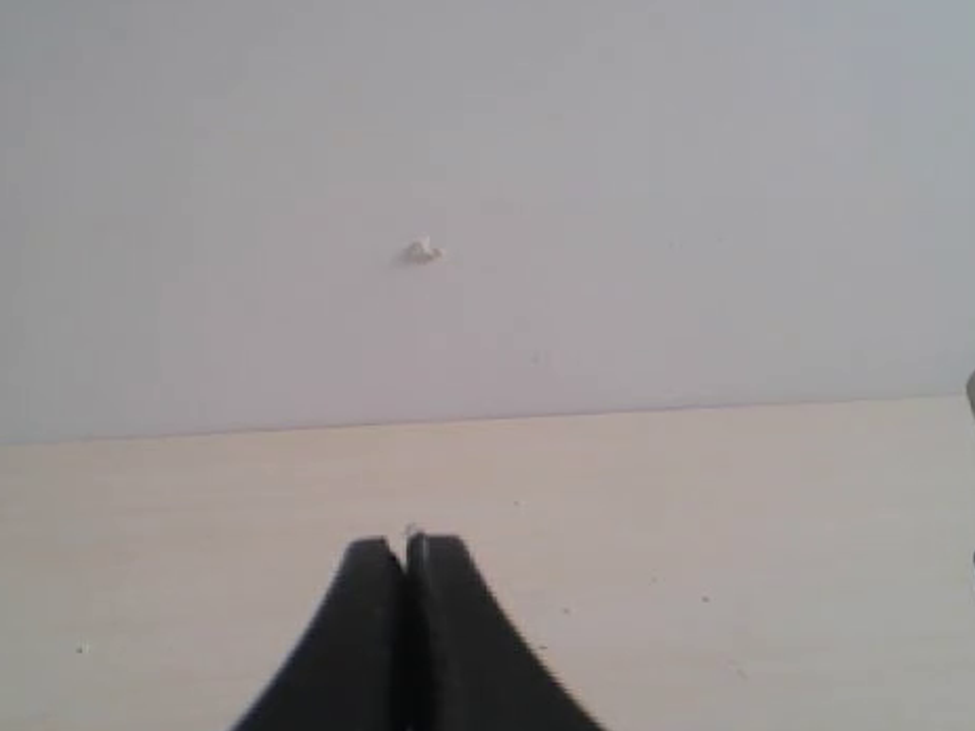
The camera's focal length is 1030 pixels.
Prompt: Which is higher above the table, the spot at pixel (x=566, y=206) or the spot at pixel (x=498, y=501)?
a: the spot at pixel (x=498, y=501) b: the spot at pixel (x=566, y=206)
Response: b

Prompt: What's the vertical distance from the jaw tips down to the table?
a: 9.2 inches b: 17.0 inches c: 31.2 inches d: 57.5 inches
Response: a

